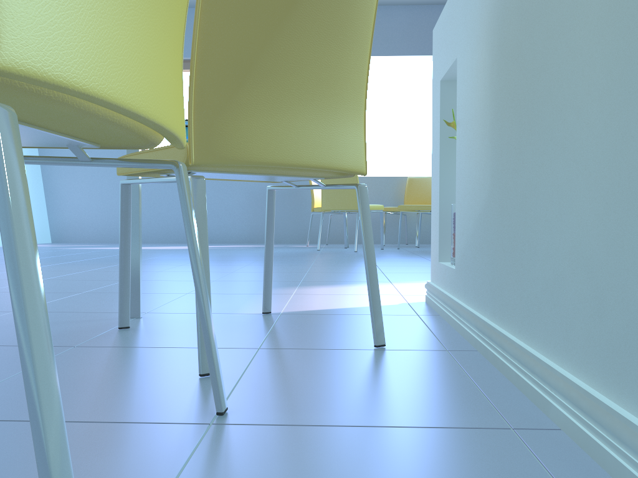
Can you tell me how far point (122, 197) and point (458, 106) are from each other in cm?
78

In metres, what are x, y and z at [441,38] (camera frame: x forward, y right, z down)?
(1.48, 0.33, -0.54)

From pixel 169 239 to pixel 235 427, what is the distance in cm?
552

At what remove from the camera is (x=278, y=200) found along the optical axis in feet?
19.3

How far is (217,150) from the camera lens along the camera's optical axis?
2.93ft

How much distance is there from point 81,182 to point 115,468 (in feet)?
19.6

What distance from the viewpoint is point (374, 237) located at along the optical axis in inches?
231

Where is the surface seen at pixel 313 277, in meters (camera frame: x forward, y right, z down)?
(2.35, -0.02, 0.17)

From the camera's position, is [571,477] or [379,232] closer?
[571,477]

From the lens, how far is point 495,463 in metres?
0.55

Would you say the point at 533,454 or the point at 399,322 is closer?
the point at 533,454

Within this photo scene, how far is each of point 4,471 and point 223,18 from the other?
0.69 meters

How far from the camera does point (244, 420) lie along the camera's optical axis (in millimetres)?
666

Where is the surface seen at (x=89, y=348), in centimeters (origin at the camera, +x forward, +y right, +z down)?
(104, -43, 21)

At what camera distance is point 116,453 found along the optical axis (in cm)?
57

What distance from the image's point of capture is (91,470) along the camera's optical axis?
21.0 inches

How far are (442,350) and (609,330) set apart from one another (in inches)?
19.6

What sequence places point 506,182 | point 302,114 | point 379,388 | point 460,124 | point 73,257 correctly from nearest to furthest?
1. point 379,388
2. point 506,182
3. point 302,114
4. point 460,124
5. point 73,257

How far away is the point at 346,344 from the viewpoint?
108cm

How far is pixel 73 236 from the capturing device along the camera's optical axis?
5984 millimetres

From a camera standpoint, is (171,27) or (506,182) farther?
(506,182)

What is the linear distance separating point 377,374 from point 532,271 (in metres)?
0.28

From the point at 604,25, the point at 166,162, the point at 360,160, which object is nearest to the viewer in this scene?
the point at 604,25
